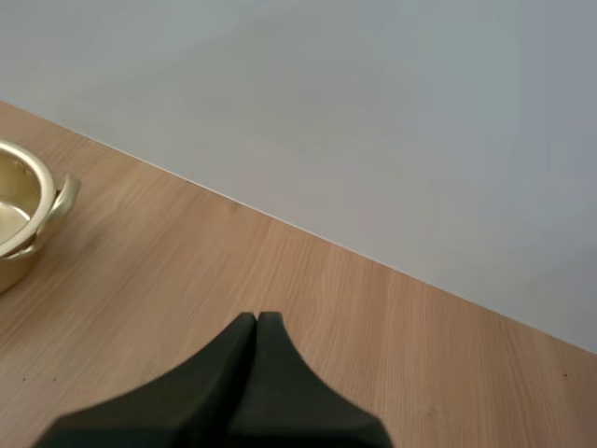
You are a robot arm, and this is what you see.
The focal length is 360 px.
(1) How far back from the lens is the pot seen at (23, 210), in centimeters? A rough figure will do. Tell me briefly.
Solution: The distance between the lens and the pot seen at (23, 210) is 34 centimeters.
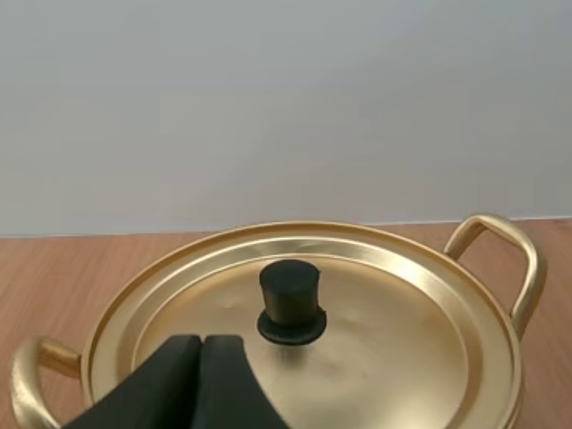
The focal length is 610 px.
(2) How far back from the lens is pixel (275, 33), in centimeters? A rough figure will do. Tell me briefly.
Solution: The distance between the lens and pixel (275, 33) is 38 centimeters.
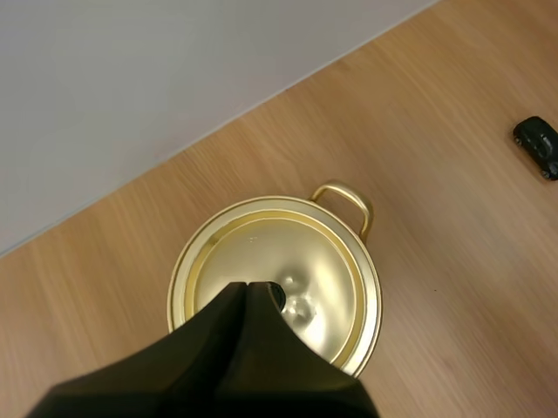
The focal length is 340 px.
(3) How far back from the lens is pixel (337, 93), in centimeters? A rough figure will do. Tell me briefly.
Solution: The distance between the lens and pixel (337, 93) is 38 centimeters.
